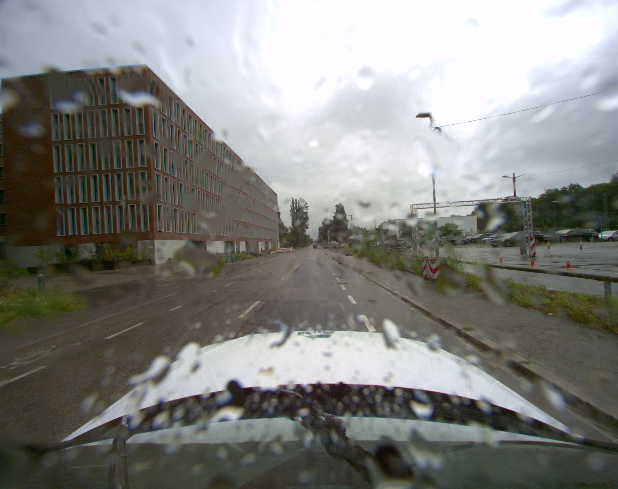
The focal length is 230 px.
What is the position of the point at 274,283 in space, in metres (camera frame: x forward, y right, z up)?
(10.08, -1.68, -1.74)

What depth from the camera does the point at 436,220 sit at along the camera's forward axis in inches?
2820

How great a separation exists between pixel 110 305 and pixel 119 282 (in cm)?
776

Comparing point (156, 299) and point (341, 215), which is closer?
point (156, 299)

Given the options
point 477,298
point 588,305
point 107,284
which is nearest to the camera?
point 588,305

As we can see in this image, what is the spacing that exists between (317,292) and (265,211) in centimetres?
6513

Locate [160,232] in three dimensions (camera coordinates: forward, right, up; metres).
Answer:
(25.44, -16.86, 1.16)

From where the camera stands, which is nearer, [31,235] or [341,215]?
[31,235]

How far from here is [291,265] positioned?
2072 cm

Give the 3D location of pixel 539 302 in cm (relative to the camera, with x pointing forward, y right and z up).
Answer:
(479, 468, -122)

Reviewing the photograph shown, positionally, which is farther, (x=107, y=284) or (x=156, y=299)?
(x=107, y=284)

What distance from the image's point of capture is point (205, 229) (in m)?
35.1

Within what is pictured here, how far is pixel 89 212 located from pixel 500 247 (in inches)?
1734

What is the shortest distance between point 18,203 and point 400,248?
42.2m

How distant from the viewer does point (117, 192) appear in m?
24.9

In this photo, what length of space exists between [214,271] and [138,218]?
546 inches

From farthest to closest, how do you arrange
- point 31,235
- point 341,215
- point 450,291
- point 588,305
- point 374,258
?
point 341,215 > point 31,235 > point 374,258 > point 450,291 > point 588,305

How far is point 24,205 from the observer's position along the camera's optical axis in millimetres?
25256

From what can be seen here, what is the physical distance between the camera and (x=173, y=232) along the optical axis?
27.6 meters

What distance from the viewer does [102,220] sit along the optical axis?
24.8 m

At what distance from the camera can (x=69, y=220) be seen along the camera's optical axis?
81.9 ft

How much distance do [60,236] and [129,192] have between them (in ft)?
29.4

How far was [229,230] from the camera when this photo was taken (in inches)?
1702
